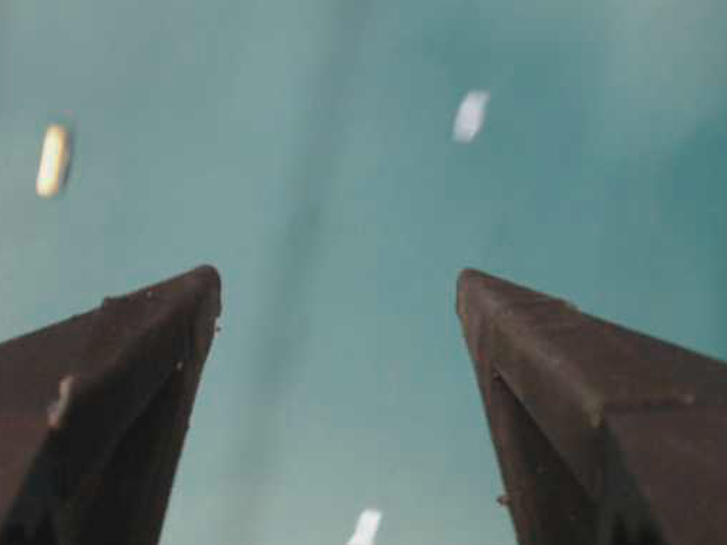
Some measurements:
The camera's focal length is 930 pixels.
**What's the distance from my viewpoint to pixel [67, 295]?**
411mm.

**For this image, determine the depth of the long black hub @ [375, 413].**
The camera can't see the long black hub from here.

